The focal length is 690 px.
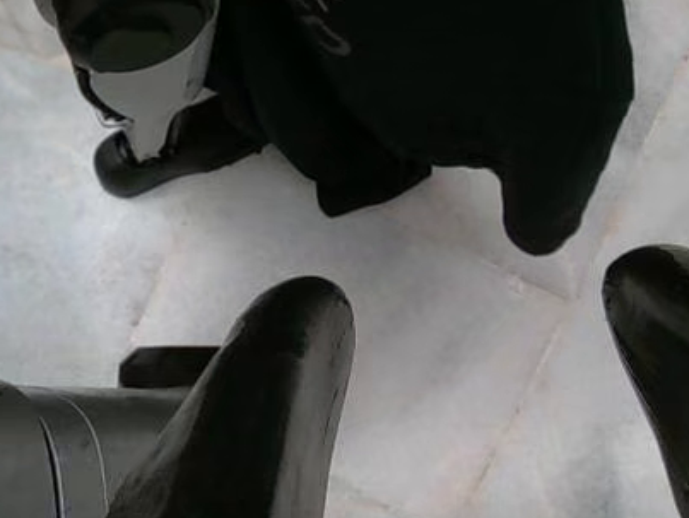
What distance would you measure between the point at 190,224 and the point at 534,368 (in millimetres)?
369

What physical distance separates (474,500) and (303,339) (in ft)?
2.034

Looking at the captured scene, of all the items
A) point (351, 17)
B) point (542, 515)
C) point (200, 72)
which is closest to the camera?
point (351, 17)

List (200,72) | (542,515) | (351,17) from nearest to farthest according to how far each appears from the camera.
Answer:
(351,17), (200,72), (542,515)

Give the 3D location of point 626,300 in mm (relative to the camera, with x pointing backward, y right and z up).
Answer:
(-93, 39, -6)

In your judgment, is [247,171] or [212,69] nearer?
[212,69]

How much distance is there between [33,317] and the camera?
67.7 cm

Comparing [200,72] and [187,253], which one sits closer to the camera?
[200,72]

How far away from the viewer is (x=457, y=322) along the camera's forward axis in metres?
0.673

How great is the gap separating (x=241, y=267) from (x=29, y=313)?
0.693 feet

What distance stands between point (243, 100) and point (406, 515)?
1.331 feet

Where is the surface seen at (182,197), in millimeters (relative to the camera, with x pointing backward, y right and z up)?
(-696, -161, 61)

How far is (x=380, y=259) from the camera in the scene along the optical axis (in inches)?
26.95

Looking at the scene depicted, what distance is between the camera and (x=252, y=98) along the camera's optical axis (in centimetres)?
53.6

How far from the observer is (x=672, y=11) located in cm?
73.7

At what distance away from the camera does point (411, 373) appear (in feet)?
2.181

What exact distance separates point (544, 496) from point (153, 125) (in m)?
0.494

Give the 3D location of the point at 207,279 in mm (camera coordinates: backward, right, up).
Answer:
(-681, -134, -20)

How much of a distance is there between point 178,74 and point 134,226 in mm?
304

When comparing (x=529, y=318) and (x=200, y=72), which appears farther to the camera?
(x=529, y=318)

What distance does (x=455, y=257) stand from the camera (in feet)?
2.245

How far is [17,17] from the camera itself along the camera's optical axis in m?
0.733

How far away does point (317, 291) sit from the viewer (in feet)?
0.315
